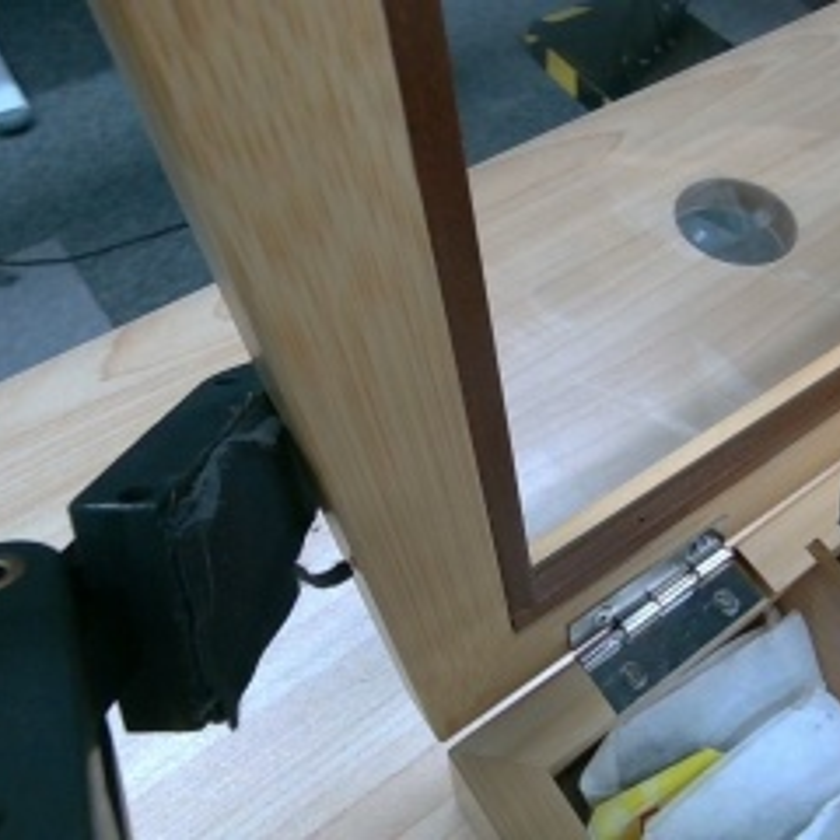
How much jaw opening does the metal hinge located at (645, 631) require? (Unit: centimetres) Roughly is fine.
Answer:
Close to 2 centimetres.
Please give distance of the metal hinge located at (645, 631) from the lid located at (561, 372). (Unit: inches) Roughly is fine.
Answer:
Estimated: 5 inches.
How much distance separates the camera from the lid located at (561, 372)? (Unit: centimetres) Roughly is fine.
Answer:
Maybe 26 centimetres.
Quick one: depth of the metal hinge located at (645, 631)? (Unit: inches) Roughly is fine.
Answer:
Roughly 6 inches.
